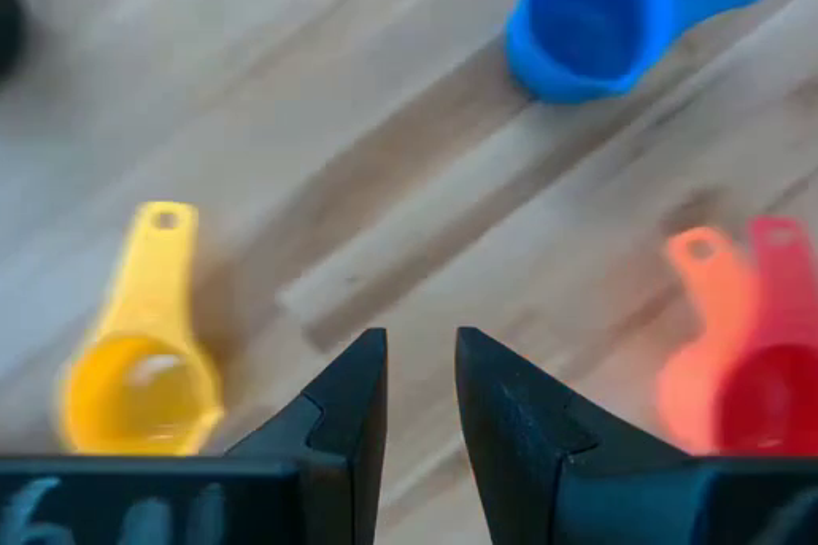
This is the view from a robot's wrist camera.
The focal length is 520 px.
Suppose the gripper grabbed at its current spot and missed the orange plastic measuring cup at <694, 369>; from the camera's view, was the miss to the right or left of the orange plastic measuring cup at <694, 369>?
1: left 2: right
1
If the orange plastic measuring cup at <694, 369> were slid right in the camera's view with the gripper held still, would the two get closer?
1: yes 2: no
2
